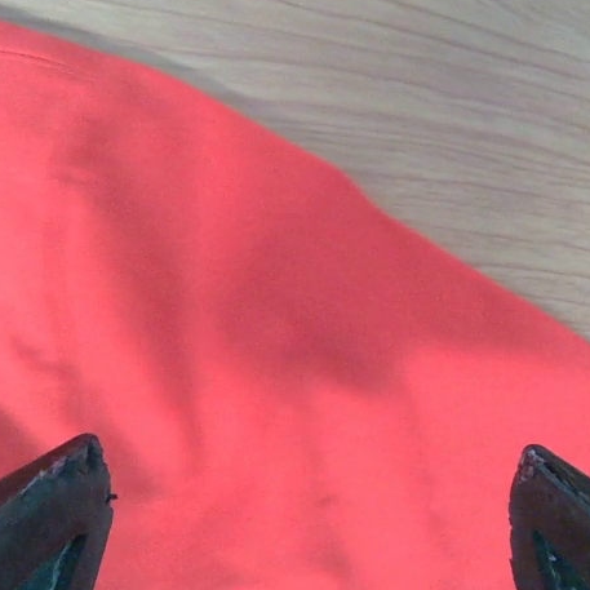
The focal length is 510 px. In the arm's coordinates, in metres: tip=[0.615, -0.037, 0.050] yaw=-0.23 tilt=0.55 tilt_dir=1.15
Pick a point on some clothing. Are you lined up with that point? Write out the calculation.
Clothing: at (315, 396)
Where the gripper would land: (299, 422)
Offset right in the image ≈ 0.005 m
Offset up in the image ≈ 0.006 m
Image right, in the arm's axes = (cos(yaw), sin(yaw)) = (cos(-0.23), sin(-0.23)) = (0.974, -0.228)
Image up, in the arm's axes = (-sin(yaw), cos(yaw)) = (0.228, 0.974)
Move = offset right × image right + offset up × image up = 0.005 × (0.974, -0.228) + 0.006 × (0.228, 0.974) = (0.006, 0.005) m
Goal = tip + move = (0.615, -0.037) + (0.006, 0.005) = (0.621, -0.032) m
Distance to move = √(0.006² + 0.005²) = 0.008 m
Lined up (within 0.02 m)? 0.008 < 0.02, so yes
